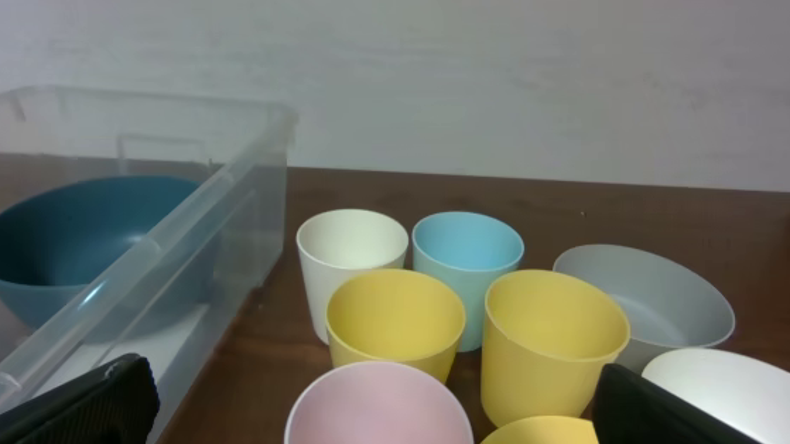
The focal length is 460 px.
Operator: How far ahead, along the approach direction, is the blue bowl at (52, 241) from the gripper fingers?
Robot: Approximately 252 millimeters.
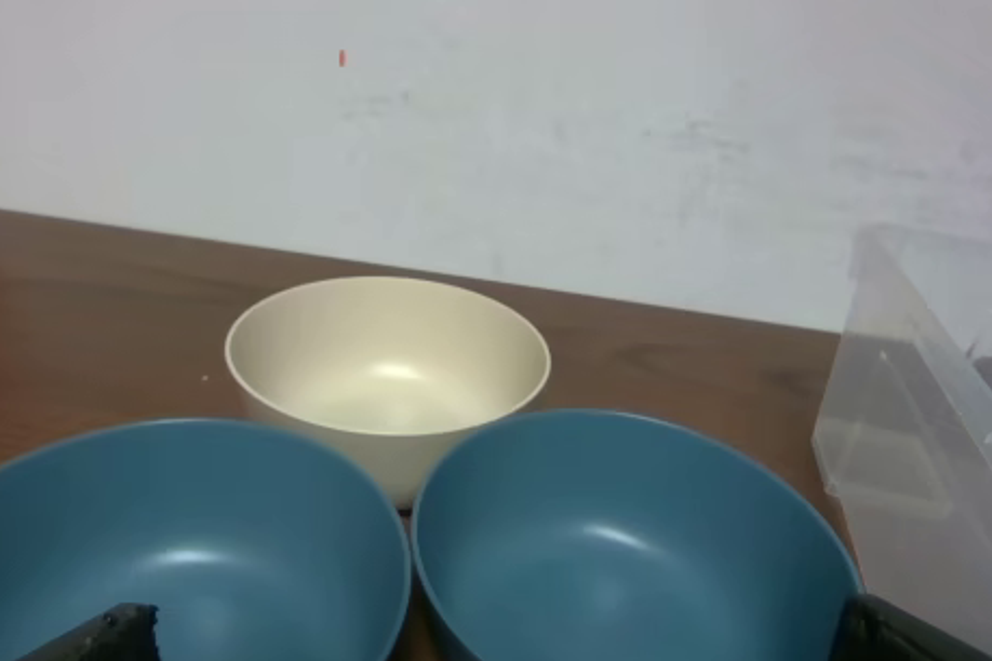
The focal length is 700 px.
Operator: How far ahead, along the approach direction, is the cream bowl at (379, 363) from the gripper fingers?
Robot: Approximately 341 millimeters.
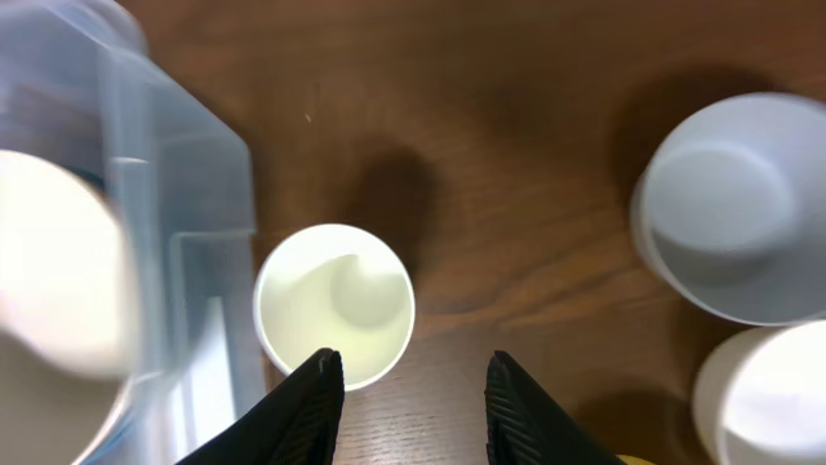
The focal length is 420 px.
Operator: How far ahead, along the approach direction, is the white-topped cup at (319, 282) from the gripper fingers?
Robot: Approximately 134 millimeters.
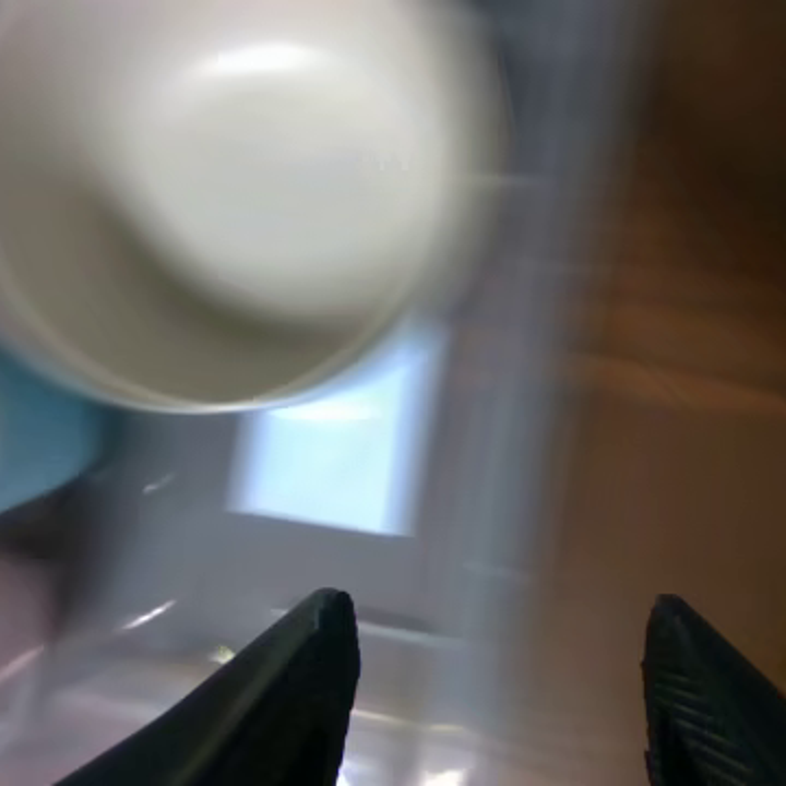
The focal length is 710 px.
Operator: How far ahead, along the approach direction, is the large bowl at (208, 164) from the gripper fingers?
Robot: Approximately 231 millimeters.
